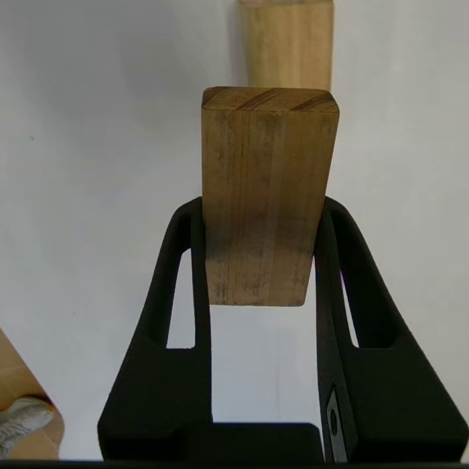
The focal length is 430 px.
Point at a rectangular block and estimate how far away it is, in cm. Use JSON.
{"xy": [271, 114], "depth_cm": 10.2}
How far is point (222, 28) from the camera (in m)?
0.20
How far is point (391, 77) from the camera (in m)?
0.22
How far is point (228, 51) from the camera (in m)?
0.20
